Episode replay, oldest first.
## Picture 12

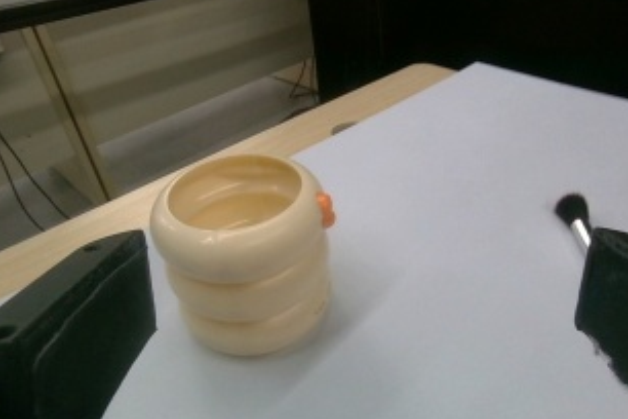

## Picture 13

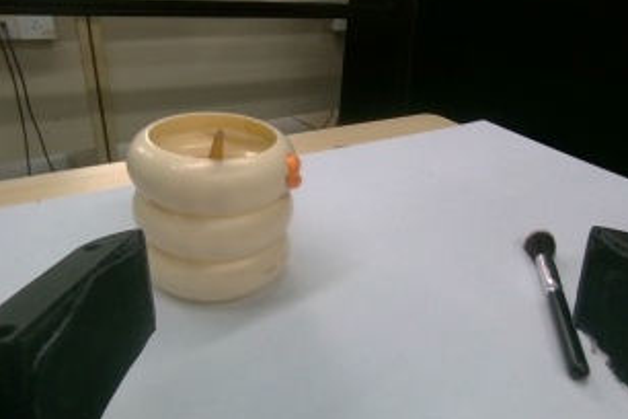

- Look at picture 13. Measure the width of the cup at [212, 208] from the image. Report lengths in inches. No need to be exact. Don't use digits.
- Four inches.
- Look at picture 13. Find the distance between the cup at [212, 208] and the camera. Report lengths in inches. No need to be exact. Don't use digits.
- Ten inches.
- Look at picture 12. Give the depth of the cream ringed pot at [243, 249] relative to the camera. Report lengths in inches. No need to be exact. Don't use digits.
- Nine inches.
